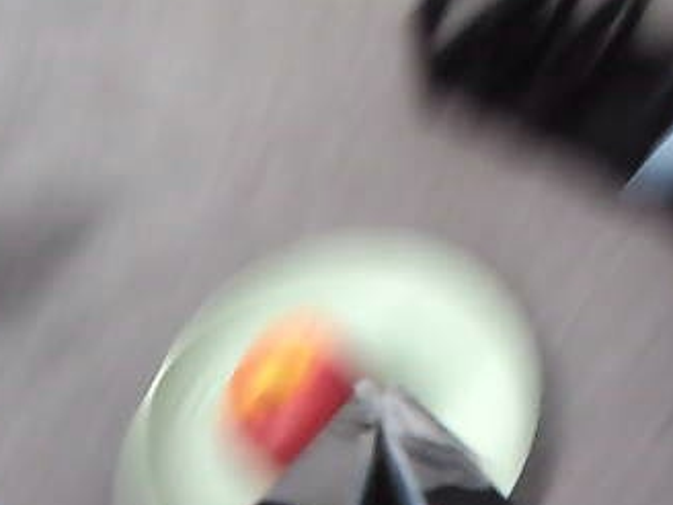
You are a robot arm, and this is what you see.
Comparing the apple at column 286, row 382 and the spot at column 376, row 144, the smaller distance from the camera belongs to the apple at column 286, row 382.
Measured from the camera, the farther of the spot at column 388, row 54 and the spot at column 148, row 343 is the spot at column 388, row 54.
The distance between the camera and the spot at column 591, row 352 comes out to 0.474 m.
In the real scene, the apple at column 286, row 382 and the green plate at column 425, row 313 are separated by 0.116 m, point to point.
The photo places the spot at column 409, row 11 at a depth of 0.688 m.
